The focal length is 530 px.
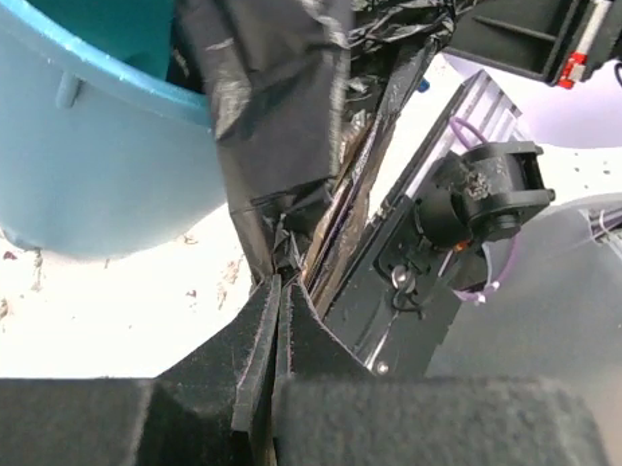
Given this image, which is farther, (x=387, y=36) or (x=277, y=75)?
(x=387, y=36)

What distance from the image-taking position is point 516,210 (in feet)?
1.583

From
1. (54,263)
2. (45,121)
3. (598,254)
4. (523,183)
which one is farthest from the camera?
(598,254)

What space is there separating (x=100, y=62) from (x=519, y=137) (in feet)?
2.414

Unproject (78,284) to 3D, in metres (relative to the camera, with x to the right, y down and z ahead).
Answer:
(-0.172, 0.038, 0.388)

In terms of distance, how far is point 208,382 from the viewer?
7.8cm

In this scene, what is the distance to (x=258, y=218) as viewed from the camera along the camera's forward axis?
0.468 ft

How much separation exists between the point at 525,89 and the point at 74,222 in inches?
27.32

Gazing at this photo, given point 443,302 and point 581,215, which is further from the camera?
point 581,215

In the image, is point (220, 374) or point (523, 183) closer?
point (220, 374)

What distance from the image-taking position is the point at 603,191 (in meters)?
0.497

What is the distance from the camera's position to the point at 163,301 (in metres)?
0.419

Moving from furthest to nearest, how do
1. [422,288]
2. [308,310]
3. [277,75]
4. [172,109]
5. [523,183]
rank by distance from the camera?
1. [422,288]
2. [523,183]
3. [172,109]
4. [277,75]
5. [308,310]

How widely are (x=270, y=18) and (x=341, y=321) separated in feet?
1.301

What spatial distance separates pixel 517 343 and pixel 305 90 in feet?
1.892

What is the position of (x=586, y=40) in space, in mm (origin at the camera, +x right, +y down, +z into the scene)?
(151, -105, 285)

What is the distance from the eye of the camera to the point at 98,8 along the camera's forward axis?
414 mm

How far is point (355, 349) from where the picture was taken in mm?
503

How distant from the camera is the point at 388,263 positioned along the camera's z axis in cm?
55.1

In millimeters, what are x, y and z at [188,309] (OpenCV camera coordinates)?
(-99, 62, 428)

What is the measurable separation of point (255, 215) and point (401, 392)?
0.113 m

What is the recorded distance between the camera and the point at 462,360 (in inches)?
22.44

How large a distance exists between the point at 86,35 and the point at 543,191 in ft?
1.389
